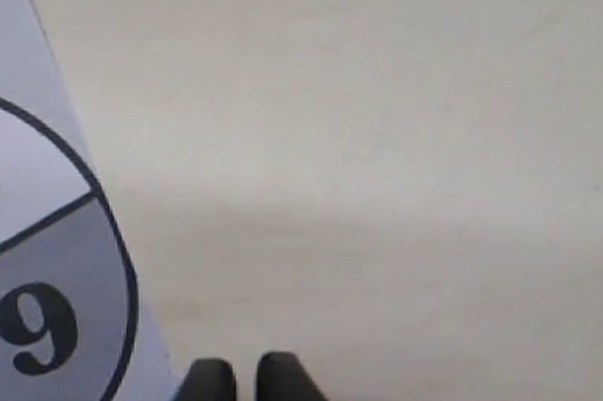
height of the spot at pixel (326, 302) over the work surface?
0.0 cm
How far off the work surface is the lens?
18.8 cm
